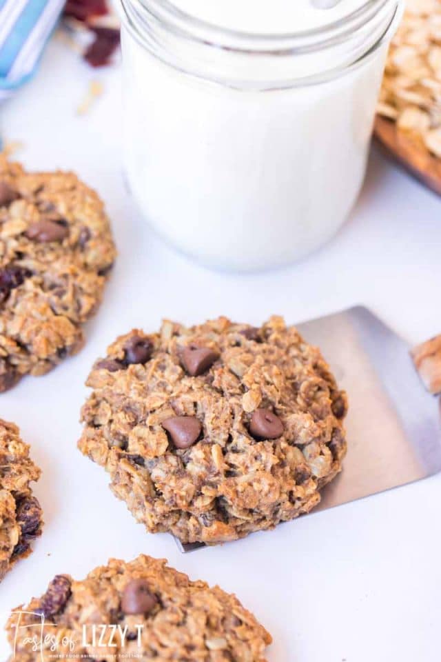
(1) The oatmeal cookie near (215, 426) — how wide is it in reality, in inches? Return JSON.
Solution: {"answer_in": 2.7}
(2) If you measured the melted chocolate chip near (47, 232) with a tape, what would you get along its longest side, in inches? Return JSON.
Solution: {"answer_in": 0.5}
(3) need distance the oatmeal cookie near (215, 426) to the melted chocolate chip near (47, 232)
Give it in inches. Return JSON.
Solution: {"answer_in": 3.3}
